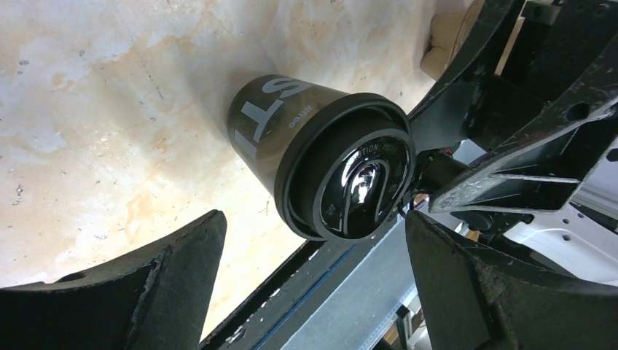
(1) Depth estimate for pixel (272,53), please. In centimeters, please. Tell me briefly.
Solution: 22.1 cm, roughly.
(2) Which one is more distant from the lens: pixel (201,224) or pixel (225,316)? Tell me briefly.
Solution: Probably pixel (225,316).
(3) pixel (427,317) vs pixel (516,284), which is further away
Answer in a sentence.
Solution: I think pixel (427,317).
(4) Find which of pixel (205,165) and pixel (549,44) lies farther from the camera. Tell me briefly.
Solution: Farther: pixel (205,165)
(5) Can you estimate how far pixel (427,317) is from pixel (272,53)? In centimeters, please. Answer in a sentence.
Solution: I get 18.7 cm.
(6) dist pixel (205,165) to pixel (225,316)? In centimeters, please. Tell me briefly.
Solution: Close to 18.7 cm.
